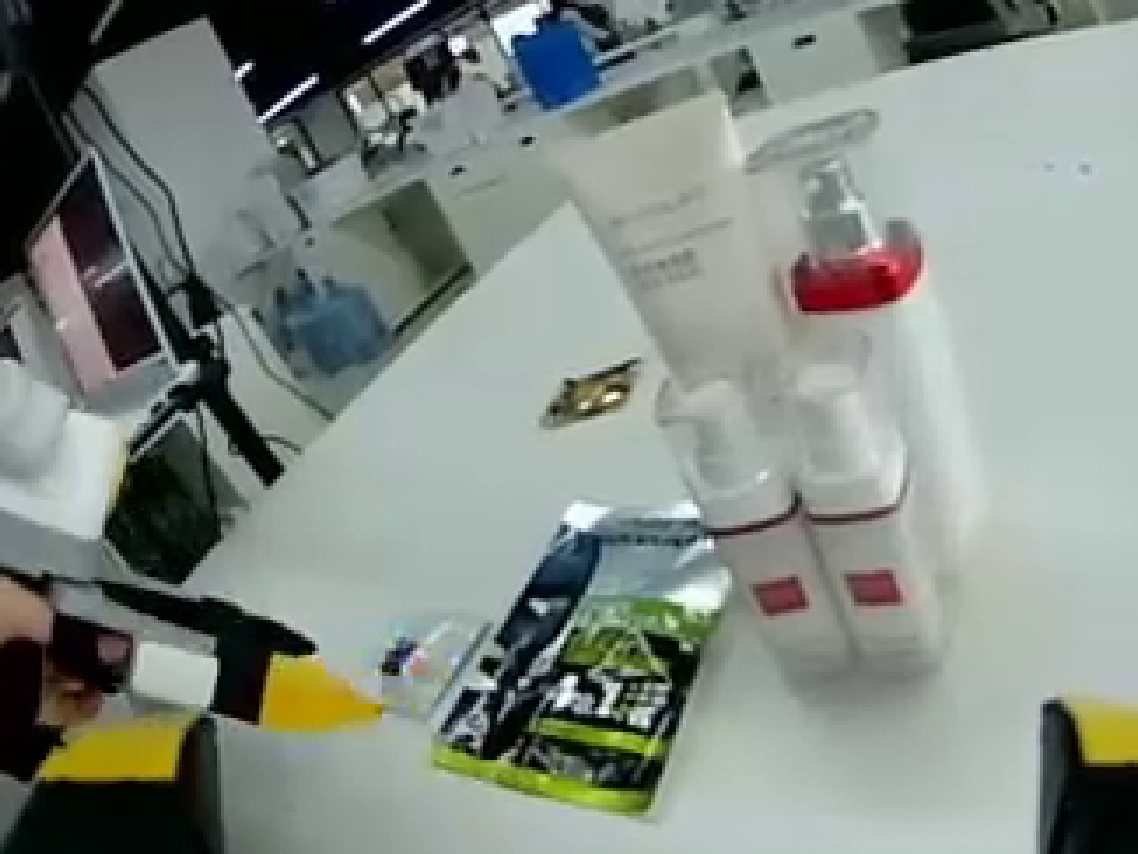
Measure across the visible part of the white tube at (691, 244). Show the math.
True span: about 4.6 cm
Edge pixels: (617, 270), (757, 223)
Apparent span = sqrt((757 - 617)^2 + (270 - 223)^2) = 148 px
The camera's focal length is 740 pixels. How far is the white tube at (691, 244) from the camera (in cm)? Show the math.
Distance from the camera = focal length * true span / apparent span = 740 * 4.6 / 148 = 23.0 cm
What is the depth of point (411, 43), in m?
4.915
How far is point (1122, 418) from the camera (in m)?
0.264
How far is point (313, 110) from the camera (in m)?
4.953
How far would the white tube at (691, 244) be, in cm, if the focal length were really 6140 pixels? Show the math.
Distance from the camera = focal length * true span / apparent span = 6140 * 4.6 / 148 = 190.8 cm
